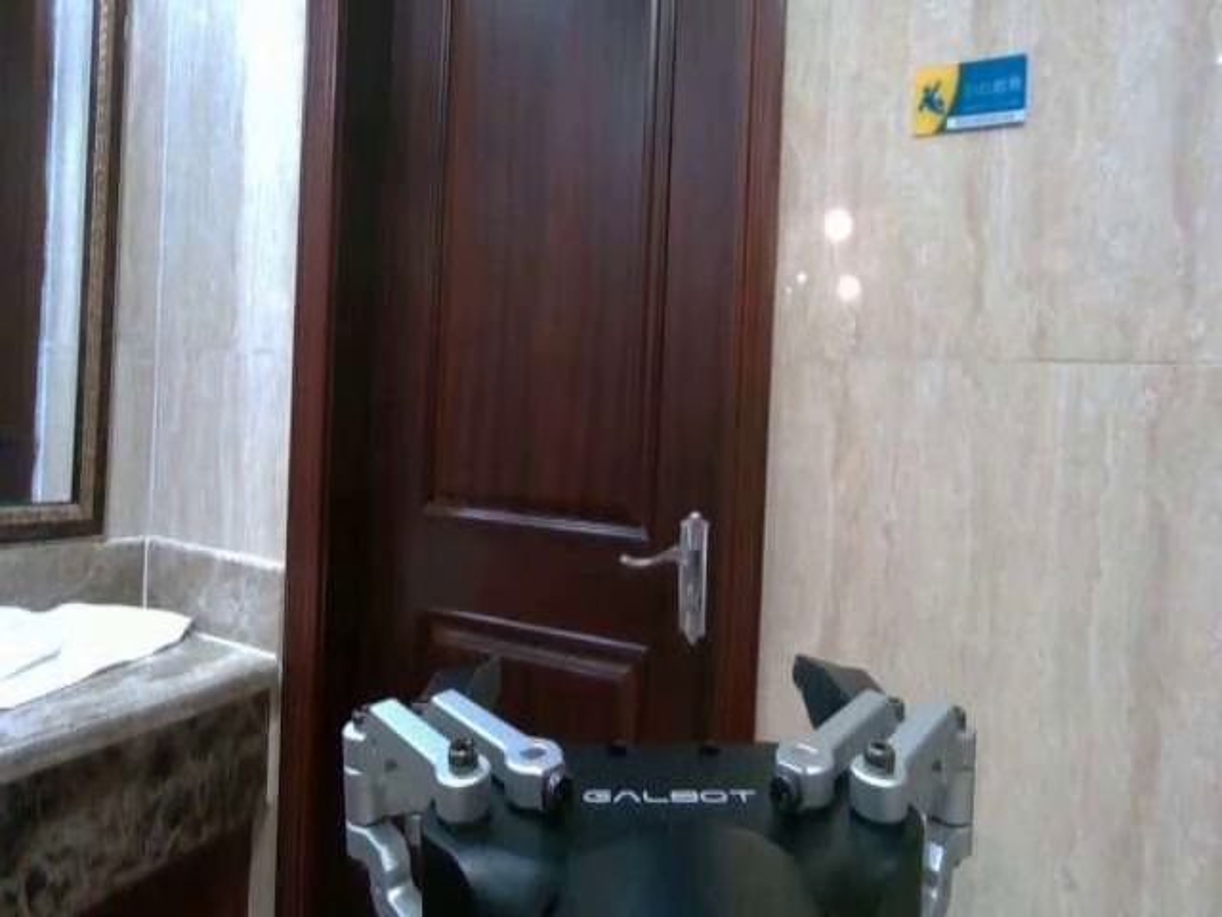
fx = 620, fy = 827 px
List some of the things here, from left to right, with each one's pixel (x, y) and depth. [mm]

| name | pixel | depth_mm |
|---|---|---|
| framed mirror | [60, 60] | 1334 |
| white towel | [88, 640] | 994 |
| brown wooden door | [562, 216] | 1036 |
| blue yellow sign | [963, 96] | 741 |

